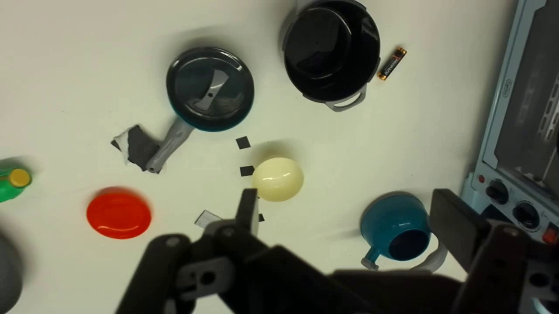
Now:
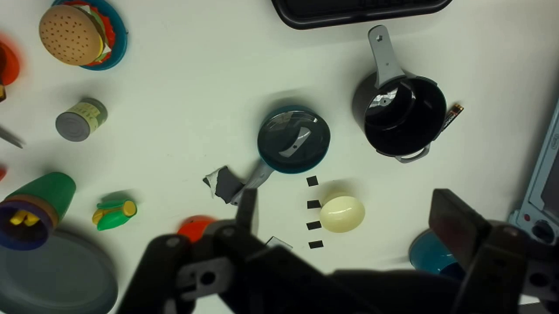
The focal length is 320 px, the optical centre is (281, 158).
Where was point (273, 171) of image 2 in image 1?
[193, 129]
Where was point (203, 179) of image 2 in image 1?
[112, 142]
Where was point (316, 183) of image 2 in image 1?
[248, 145]
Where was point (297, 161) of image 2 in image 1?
[219, 116]
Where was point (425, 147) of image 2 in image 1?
[361, 91]
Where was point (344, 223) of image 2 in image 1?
[283, 191]
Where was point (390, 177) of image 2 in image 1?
[332, 137]
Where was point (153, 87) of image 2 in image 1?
[30, 23]
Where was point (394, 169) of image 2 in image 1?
[332, 124]
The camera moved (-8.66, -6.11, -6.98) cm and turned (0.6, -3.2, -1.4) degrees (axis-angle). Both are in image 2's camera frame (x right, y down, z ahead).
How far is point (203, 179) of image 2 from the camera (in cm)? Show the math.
Match in image 1: (112, 142)
Lens distortion: small
Without the rotation = (112, 142) rotated by (-0.6, 3.2, 1.4) degrees = (135, 142)
Disparity in x = 135 - 203 = -68 px
Pixels from centre = 135 - 281 = -146 px
Depth = (focal length · move right - pixels from centre · move ahead) / disparity = (320 · (-8.66) - (-146) · (-6.98)) / (-68) = (-2771.2 - 1019.08) / (-68) = -3790.28 / (-68) = 55.7 cm
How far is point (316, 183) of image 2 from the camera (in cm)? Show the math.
Match in image 1: (248, 145)
Lens distortion: small
Without the rotation = (248, 145) rotated by (-0.6, 3.2, 1.4) degrees = (266, 148)
Disparity in x = 266 - 316 = -50 px
Pixels from centre = 266 - 281 = -15 px
Depth = (focal length · move right - pixels from centre · move ahead) / disparity = (320 · (-8.66) - (-15) · (-6.98)) / (-50) = (-2771.2 - 104.7) / (-50) = -2875.9 / (-50) = 57.5 cm
